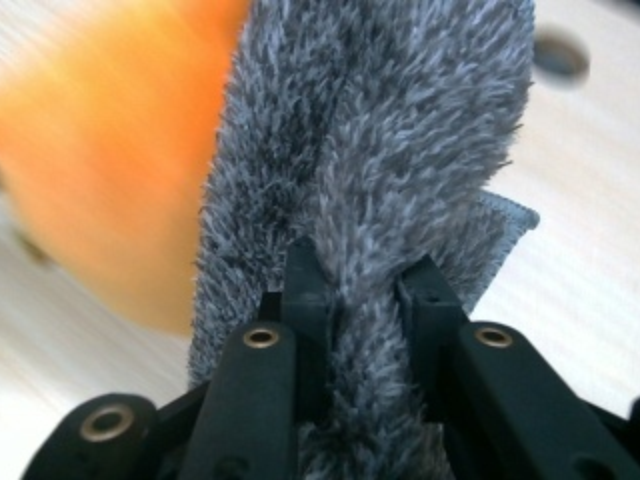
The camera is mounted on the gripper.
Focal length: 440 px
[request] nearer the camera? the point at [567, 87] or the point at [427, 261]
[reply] the point at [427, 261]
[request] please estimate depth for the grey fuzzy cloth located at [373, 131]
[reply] about 3.2 inches
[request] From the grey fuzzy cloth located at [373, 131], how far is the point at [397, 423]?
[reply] about 2.1 inches
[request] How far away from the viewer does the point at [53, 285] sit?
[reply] about 8.7 inches
